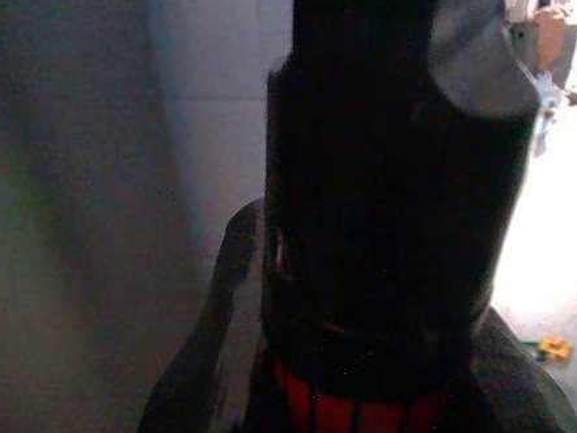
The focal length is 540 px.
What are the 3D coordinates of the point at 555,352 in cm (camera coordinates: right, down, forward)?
(63.9, 32.5, 123.7)

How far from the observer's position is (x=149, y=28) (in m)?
0.68

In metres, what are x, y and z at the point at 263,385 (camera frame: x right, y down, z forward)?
(-0.003, 0.019, 0.061)

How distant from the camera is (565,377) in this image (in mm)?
1160

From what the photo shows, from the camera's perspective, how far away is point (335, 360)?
56mm

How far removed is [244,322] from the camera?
6.6 centimetres

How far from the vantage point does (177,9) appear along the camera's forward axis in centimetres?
65.5

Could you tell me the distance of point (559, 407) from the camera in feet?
0.20

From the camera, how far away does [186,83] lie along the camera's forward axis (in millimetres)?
690

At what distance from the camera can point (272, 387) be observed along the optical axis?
2.40 inches

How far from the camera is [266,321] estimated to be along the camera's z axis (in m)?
0.06

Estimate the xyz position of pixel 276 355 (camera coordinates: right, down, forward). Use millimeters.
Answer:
(-1, 16, 62)

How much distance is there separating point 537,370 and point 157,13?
68.3cm
